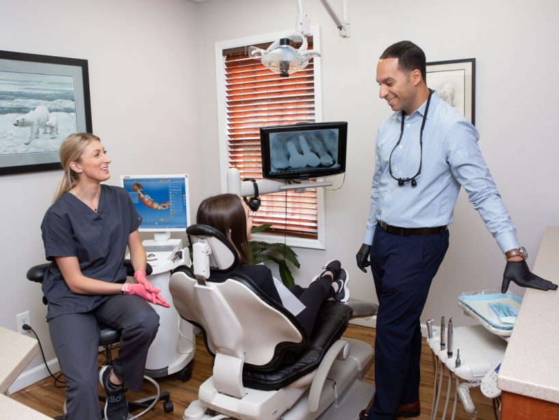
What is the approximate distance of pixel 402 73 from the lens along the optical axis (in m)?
1.92

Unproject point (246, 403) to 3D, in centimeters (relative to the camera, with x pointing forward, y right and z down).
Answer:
(174, -12, 69)

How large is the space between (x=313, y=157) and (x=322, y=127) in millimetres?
185

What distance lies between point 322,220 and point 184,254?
1089 millimetres

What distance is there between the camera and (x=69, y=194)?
2.18m

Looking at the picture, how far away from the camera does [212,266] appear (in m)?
1.75

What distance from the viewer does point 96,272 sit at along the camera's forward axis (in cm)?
219

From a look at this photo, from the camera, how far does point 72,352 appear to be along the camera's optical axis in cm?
192

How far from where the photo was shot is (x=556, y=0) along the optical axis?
8.20 ft

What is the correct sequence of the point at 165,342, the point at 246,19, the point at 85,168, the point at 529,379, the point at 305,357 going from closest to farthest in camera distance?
the point at 529,379, the point at 305,357, the point at 85,168, the point at 165,342, the point at 246,19

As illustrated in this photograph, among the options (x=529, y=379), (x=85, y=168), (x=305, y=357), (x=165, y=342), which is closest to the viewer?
(x=529, y=379)

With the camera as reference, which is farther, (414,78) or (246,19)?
(246,19)

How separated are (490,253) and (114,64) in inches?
103

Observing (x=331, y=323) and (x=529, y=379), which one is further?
(x=331, y=323)

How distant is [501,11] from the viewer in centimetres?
264

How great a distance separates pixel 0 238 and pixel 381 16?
2528 millimetres

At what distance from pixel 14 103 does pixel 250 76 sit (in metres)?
1.63

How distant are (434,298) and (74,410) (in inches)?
84.2

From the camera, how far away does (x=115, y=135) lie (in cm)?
316

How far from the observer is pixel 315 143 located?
2.75m

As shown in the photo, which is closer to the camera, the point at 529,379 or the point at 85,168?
the point at 529,379

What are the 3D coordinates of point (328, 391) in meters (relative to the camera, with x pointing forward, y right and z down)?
(2.02, 0.20, 0.75)

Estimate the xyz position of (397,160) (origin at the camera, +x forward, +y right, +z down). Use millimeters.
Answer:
(2010, 488, -204)
